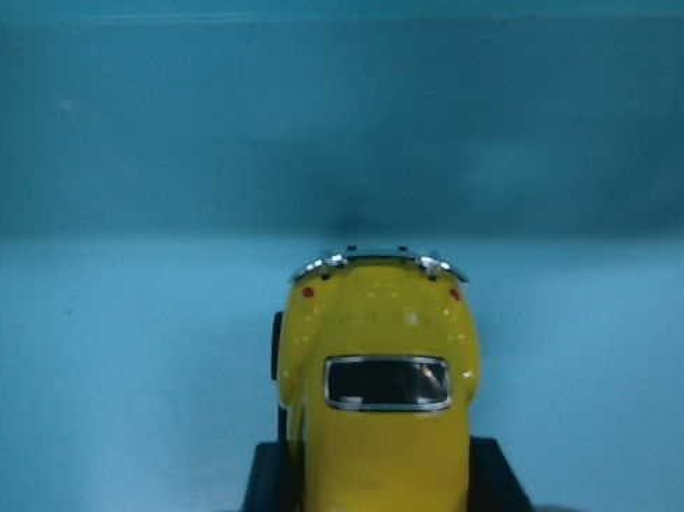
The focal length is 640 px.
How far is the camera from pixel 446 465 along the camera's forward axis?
0.435ft

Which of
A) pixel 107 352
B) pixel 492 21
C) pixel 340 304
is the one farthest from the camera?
pixel 107 352

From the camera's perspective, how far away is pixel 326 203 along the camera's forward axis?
18.8 cm

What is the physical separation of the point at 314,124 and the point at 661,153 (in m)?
0.098

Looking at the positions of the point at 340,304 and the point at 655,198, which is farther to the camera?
the point at 655,198

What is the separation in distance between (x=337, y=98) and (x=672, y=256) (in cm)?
10.7

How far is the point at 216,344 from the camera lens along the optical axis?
7.74 inches

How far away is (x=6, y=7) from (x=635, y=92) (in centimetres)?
17.2

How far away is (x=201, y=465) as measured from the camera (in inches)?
8.05

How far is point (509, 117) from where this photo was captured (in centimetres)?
18.2

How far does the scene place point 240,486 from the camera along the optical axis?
206mm

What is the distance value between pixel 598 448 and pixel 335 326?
0.107m

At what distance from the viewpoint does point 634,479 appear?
0.657ft

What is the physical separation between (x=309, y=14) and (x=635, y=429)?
0.156 metres

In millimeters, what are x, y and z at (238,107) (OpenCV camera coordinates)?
(-29, -42, 183)

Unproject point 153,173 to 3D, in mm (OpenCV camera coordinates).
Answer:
(-55, -24, 187)

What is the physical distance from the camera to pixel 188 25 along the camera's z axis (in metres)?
0.179

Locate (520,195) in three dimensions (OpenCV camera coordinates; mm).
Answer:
(51, -17, 186)

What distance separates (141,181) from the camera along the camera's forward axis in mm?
188

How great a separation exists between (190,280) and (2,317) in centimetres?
6.0

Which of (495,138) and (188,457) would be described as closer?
(495,138)

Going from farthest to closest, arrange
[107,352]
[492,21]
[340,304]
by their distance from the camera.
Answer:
1. [107,352]
2. [492,21]
3. [340,304]

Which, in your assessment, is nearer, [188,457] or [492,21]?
[492,21]
